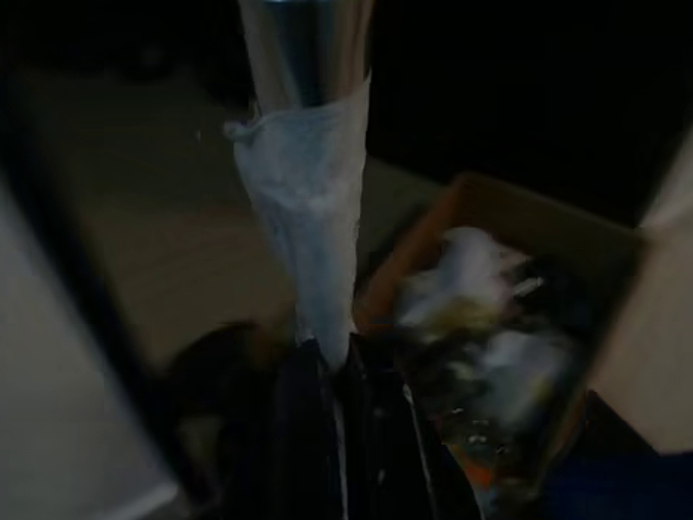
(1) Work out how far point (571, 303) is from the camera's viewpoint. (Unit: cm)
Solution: Around 82.5 cm
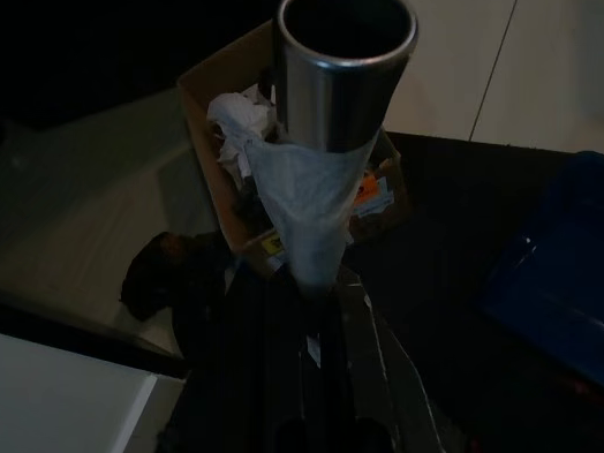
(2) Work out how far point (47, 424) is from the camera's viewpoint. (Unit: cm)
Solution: Around 54.2 cm
